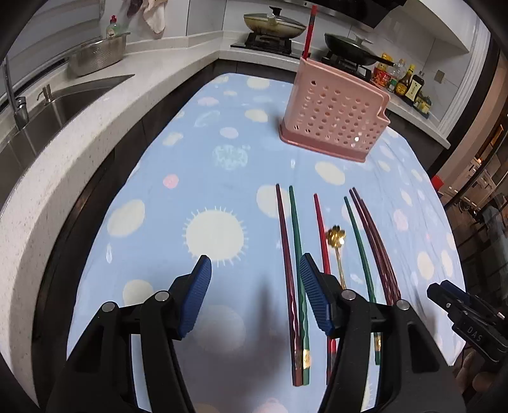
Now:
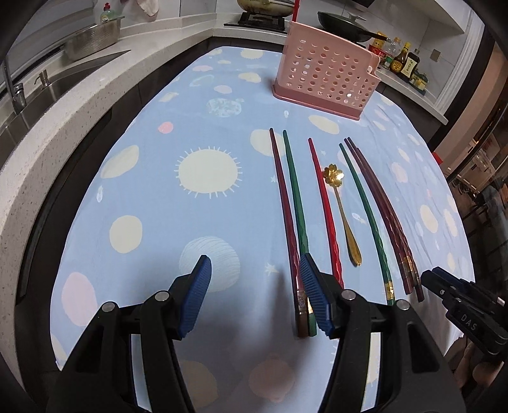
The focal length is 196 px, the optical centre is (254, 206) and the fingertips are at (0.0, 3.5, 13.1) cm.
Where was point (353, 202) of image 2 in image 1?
[353, 262]
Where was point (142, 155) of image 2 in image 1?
[148, 213]
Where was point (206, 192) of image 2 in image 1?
[213, 260]
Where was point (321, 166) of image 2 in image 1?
[325, 227]
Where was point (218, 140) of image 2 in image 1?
[224, 199]
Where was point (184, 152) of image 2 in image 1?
[190, 213]
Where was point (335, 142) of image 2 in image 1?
[340, 195]
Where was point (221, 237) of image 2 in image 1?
[227, 304]
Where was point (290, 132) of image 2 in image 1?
[297, 187]
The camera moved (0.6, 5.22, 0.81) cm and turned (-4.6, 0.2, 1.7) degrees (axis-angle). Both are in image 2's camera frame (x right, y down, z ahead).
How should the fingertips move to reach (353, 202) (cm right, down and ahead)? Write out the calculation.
In image 1: (353, 262)
Lens distortion: too large to triangulate
Depth ≈ 20.6 cm
Right of the camera ≈ 11.5 cm
Down from the camera ≈ -0.5 cm
Offset = (right, down, depth) - fingertips = (11.5, -0.5, 20.6) - (0.0, 3.5, 13.1) = (11.5, -4.0, 7.5) cm
If I closed now, would that point be between the fingertips? no
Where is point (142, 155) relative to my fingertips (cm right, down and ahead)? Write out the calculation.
In image 1: (148, 213)
Lens distortion: too large to triangulate
Depth ≈ 18.7 cm
Right of the camera ≈ -12.4 cm
Down from the camera ≈ -5.6 cm
Offset = (right, down, depth) - fingertips = (-12.4, -5.6, 18.7) - (0.0, 3.5, 13.1) = (-12.4, -9.1, 5.6) cm
If I closed now, would that point be between the fingertips? no
